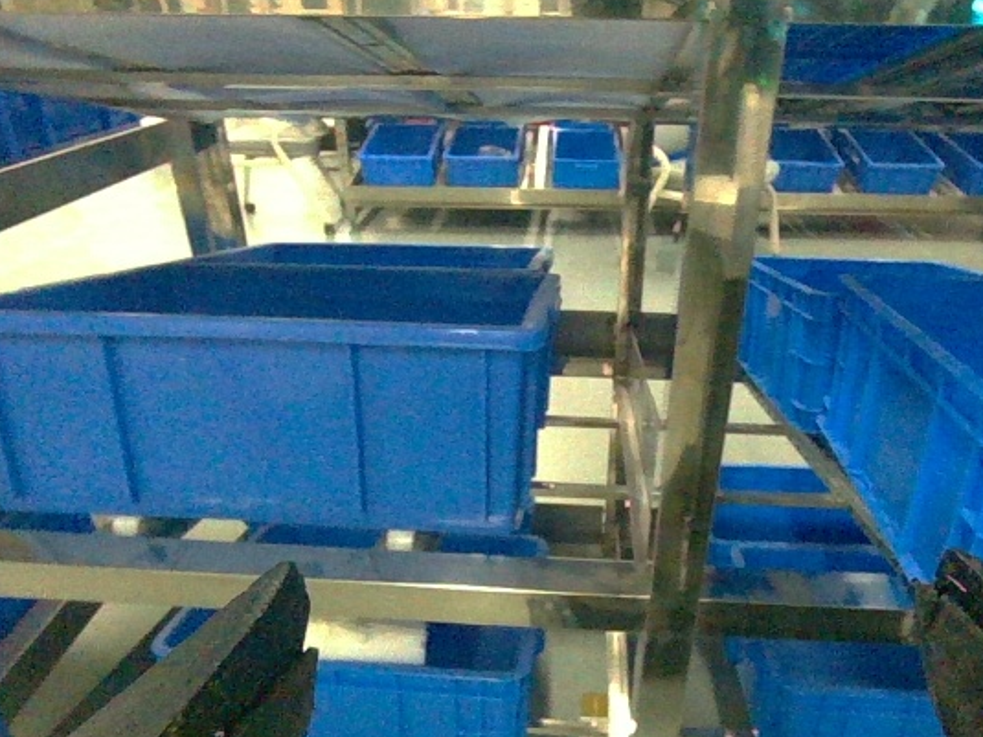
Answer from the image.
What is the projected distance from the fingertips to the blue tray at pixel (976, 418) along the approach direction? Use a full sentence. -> Ignoring sideways offset, the blue tray at pixel (976, 418) is ahead of the fingertips along the gripper's pointing direction by 31.8 cm.
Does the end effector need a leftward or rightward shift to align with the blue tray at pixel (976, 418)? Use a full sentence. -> The lateral correction needed for the blue tray at pixel (976, 418) is to the right.
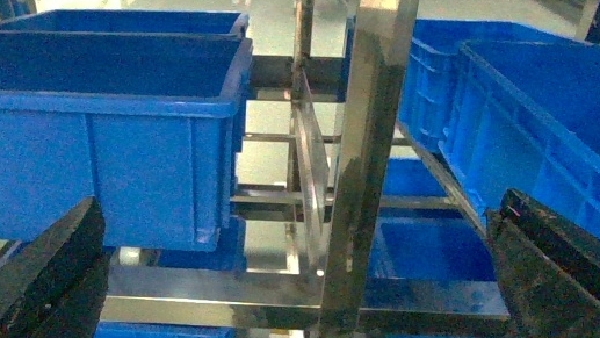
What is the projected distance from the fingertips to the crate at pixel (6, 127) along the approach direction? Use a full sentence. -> Ignoring sideways offset, the crate at pixel (6, 127) is ahead of the fingertips along the gripper's pointing direction by 30.3 cm.
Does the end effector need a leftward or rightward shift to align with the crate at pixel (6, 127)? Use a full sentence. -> The lateral correction needed for the crate at pixel (6, 127) is to the left.
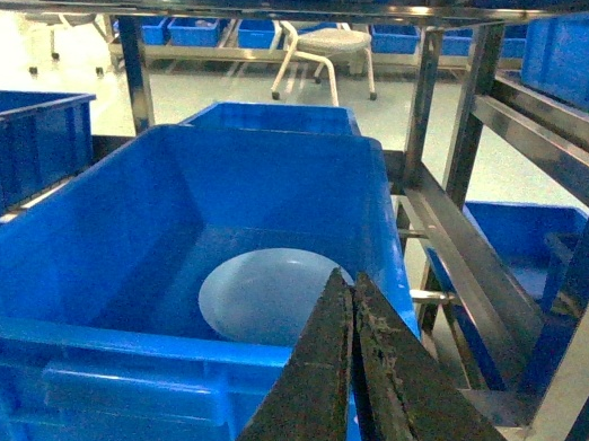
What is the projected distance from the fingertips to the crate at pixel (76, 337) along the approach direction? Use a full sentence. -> Ignoring sideways offset, the crate at pixel (76, 337) is ahead of the fingertips along the gripper's pointing direction by 9.9 cm.
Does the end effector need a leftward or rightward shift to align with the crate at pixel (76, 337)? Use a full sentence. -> The lateral correction needed for the crate at pixel (76, 337) is to the left.
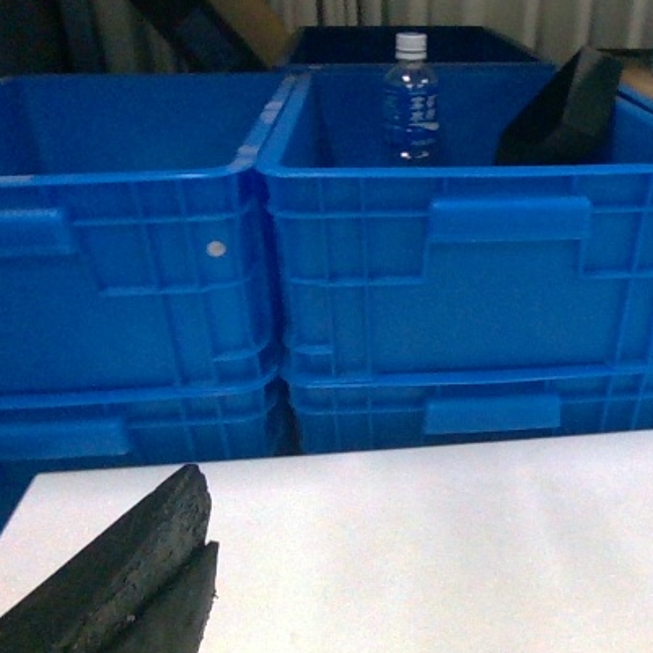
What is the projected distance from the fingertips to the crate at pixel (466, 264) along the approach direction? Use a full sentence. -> Ignoring sideways offset, the crate at pixel (466, 264) is ahead of the fingertips along the gripper's pointing direction by 33.0 cm.
